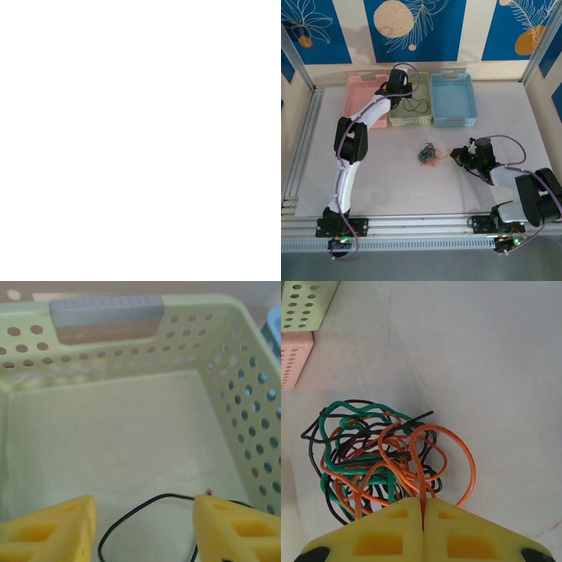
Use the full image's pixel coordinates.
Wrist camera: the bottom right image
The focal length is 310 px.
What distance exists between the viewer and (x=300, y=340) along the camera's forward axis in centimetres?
36.6

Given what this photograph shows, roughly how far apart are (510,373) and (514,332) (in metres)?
0.02

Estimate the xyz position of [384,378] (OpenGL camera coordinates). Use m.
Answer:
(-0.028, 0.032, -0.225)

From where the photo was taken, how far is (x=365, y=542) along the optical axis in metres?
0.07

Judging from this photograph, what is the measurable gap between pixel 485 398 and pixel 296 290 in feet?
0.71

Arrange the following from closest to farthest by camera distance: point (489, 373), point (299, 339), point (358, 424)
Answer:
point (489, 373) < point (358, 424) < point (299, 339)

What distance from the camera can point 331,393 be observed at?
348 millimetres

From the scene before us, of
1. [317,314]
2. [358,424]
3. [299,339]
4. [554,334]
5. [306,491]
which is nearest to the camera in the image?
[554,334]

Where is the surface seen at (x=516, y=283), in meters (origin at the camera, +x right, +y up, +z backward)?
(0.037, 0.053, -0.115)

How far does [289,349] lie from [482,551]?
1.202 ft

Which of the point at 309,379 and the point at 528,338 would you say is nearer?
the point at 528,338

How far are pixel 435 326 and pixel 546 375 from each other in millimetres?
74

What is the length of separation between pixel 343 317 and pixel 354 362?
0.05 meters

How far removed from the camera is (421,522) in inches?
3.02

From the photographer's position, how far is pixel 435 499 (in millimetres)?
91

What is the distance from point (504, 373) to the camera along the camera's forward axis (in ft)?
0.42

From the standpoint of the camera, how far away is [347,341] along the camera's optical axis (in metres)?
0.28

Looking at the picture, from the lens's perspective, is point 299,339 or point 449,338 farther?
point 299,339

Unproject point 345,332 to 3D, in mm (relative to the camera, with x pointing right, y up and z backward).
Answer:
(-72, 84, -284)

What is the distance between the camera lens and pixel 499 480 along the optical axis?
0.455 ft

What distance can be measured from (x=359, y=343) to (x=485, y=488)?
169 millimetres

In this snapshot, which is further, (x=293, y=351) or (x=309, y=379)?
(x=309, y=379)

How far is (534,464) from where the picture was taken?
4.76 inches
